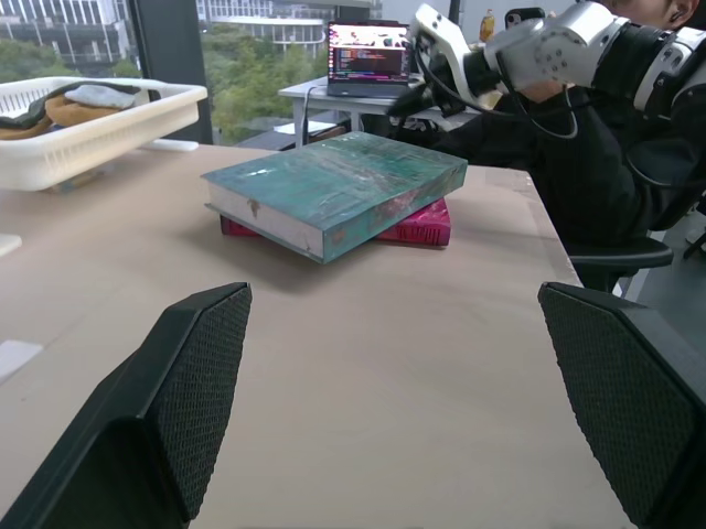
sensor-to-point at (x=671, y=456) distance (centimetres): 6.1
the point at (x=188, y=431) depth (from camera) (centimetres): 6.8
the point at (x=437, y=440) z distance from camera (centimetres): 23.1
